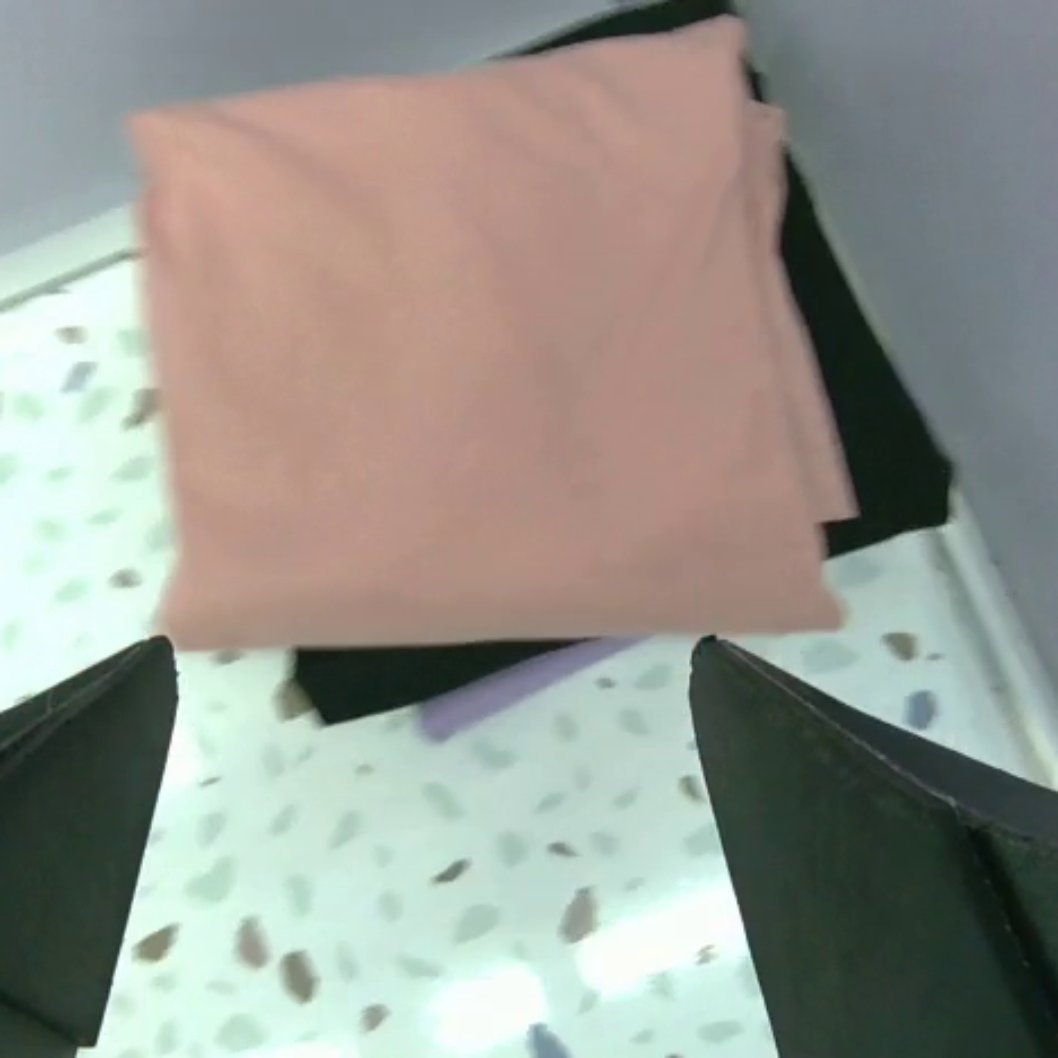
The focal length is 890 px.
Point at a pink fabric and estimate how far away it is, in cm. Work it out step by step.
Location: (489, 378)
Opposite edges: (154, 364), (797, 322)
Size in pixels = √((797 - 154)² + (364 - 322)²) = 644 px
Real size ≈ 22.6 cm
Depth = focal length × real size / size in pixels = 890 × 22.6 / 644 = 31.2 cm
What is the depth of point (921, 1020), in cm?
7.9
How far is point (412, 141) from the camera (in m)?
0.31
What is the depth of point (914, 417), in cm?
31.0
